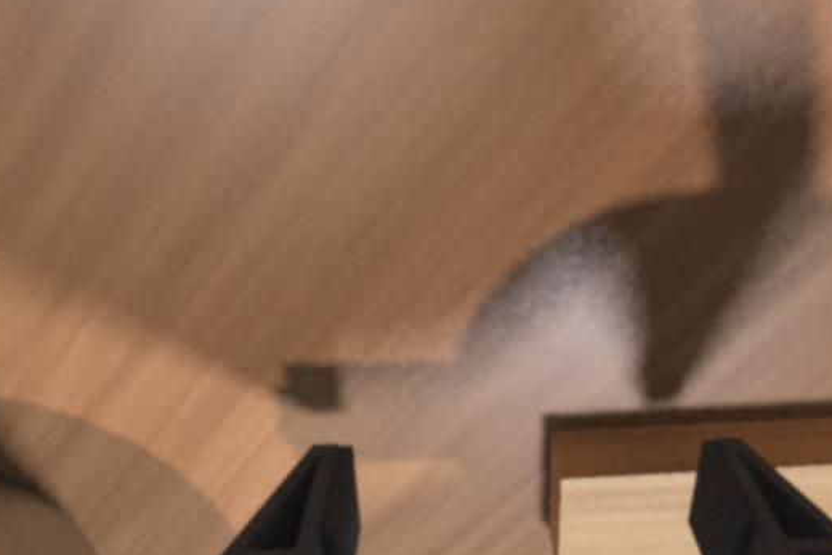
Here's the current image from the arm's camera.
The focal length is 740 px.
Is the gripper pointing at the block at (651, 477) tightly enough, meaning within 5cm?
Yep
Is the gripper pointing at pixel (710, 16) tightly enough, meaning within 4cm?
Nope
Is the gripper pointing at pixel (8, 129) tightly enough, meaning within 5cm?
Nope
